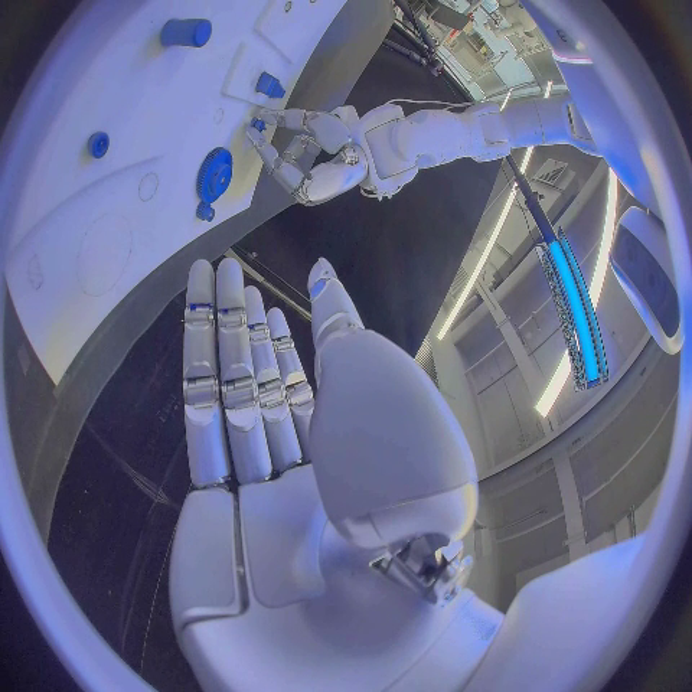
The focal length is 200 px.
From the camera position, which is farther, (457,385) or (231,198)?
(457,385)

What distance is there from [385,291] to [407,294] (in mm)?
143

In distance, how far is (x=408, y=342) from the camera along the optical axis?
122.2 cm

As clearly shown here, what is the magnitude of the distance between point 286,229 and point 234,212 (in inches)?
24.44

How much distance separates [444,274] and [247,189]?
1169 mm

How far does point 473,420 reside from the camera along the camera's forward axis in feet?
6.317

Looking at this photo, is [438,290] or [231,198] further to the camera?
[438,290]

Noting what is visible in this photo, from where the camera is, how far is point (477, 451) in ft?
5.469

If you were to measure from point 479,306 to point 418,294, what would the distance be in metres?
2.276

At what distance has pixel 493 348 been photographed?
7.289 ft

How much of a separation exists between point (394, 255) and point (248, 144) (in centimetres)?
91.6

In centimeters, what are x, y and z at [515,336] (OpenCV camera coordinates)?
(210.1, -8.7, 176.8)

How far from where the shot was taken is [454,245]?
105.2 centimetres

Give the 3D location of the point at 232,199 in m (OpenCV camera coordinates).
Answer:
(-0.187, -0.205, 0.276)

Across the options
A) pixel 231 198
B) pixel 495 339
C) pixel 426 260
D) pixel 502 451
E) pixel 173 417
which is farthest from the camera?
pixel 495 339

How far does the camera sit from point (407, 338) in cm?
121.0

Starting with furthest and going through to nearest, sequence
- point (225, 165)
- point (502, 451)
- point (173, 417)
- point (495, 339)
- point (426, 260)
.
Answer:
point (495, 339), point (502, 451), point (426, 260), point (173, 417), point (225, 165)

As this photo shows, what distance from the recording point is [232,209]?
29.7 centimetres

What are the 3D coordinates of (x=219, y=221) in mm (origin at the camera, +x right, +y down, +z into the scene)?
(-207, -172, 274)

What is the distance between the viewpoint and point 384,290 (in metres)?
1.078

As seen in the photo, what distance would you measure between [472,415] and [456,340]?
1194 mm

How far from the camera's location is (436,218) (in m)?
0.951
